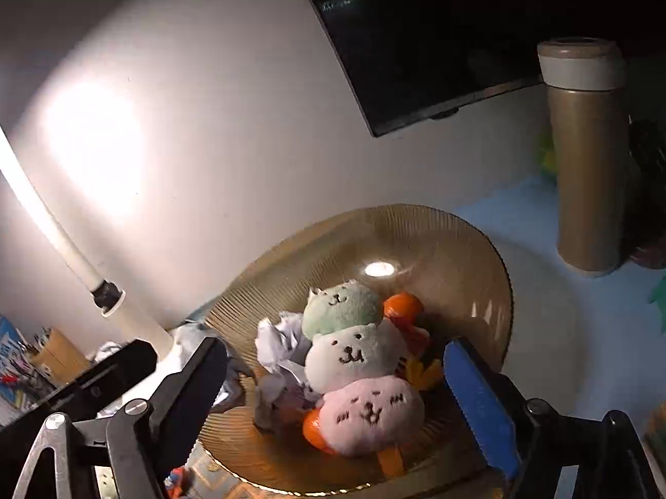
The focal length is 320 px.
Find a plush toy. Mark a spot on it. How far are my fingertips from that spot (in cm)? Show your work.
Where the fingertips would meet: pixel (335, 344), depth ≈ 12.9 cm
Plush toy: pixel (349, 304), depth ≈ 21.4 cm
Ahead = object depth - fingertip depth = 21.4 - 12.9 = 8.5 cm
Right of the fingertips ≈ 1.1 cm
Down from the fingertips ≈ -0.4 cm
Distance = √(ahead² + right² + down²) = √(8.5² + 1.1² + (-0.4)²) = 8.6 cm
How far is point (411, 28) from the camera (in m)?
0.17
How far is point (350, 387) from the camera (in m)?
0.17
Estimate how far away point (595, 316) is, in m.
0.20
